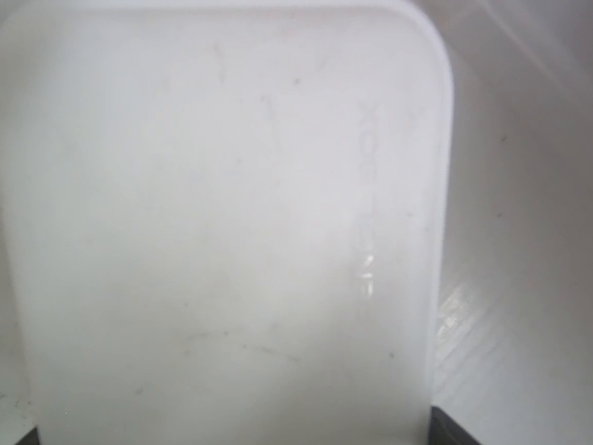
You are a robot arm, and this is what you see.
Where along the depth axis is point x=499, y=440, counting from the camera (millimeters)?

It's roughly 119 millimeters from the lens.

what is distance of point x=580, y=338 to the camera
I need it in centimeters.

The depth is 11.3 centimeters.

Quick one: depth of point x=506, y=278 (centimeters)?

Somewhere near 10.7 centimeters.

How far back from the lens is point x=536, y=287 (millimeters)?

Somewhere near 109 millimeters.

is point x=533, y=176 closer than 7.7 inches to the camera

yes

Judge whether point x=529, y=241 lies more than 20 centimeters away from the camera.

no

